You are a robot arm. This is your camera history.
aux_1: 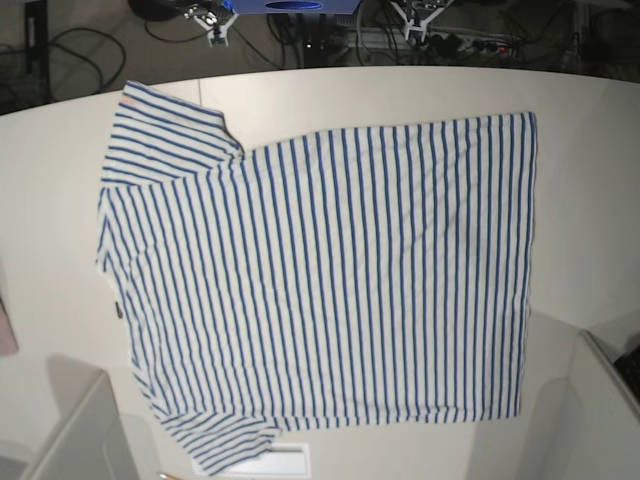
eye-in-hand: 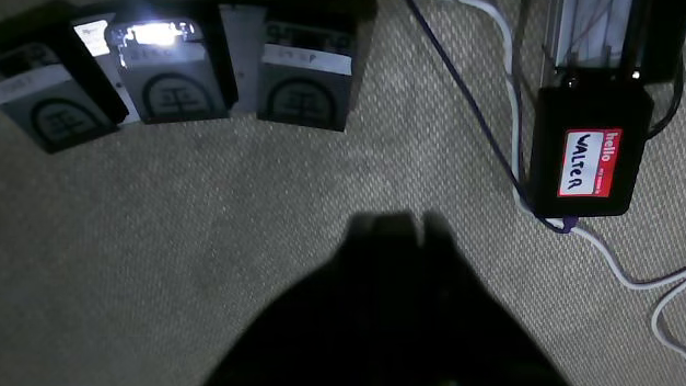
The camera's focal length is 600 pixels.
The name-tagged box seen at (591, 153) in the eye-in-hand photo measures 100 millimetres across.
